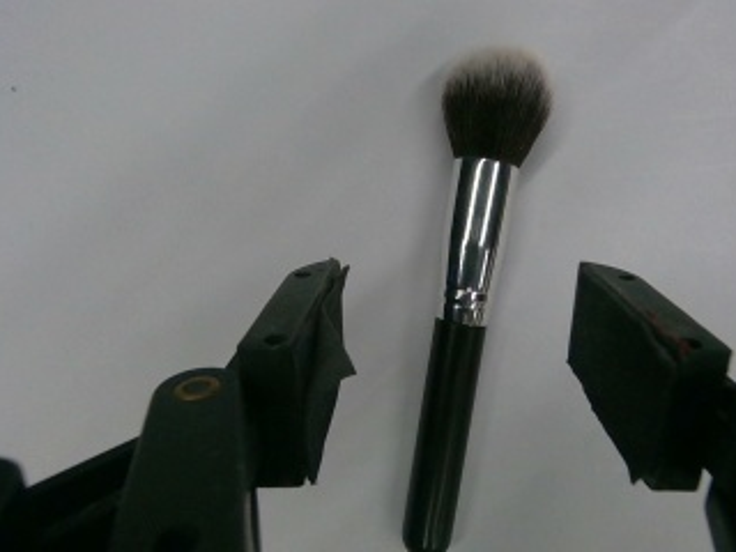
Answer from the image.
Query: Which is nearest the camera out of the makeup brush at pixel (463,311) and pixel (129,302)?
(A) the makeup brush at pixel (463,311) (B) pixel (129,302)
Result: A
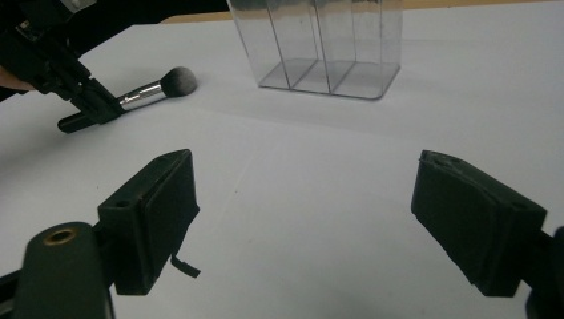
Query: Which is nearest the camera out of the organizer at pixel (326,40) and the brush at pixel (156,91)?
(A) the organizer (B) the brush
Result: A
